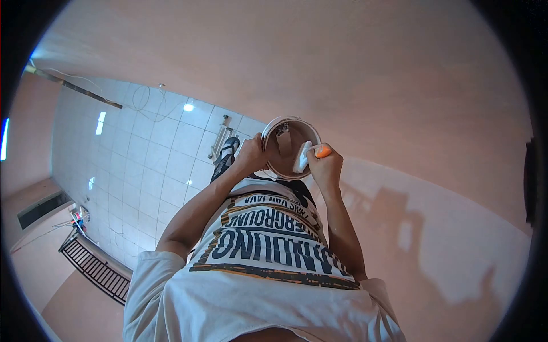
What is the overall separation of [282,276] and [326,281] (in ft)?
0.203

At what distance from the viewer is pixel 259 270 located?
206mm

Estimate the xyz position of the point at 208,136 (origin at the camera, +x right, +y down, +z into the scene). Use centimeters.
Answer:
(-81.3, -60.6, 220.7)

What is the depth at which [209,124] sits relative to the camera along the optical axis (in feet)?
7.187

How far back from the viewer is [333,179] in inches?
15.39

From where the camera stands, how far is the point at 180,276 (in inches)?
7.39

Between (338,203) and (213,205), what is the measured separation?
11.46 inches

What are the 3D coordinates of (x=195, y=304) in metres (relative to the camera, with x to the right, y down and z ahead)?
(-0.083, 0.139, 0.149)

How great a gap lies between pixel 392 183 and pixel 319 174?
94.4 centimetres

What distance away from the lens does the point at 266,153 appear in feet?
1.533

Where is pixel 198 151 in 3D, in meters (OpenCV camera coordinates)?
(-0.977, -0.415, 2.258)

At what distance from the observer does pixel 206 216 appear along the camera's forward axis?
1.265 ft

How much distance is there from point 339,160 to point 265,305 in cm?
34.9

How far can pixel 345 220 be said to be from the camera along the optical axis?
392 mm

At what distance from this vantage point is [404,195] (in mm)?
883

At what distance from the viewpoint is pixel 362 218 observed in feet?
4.054
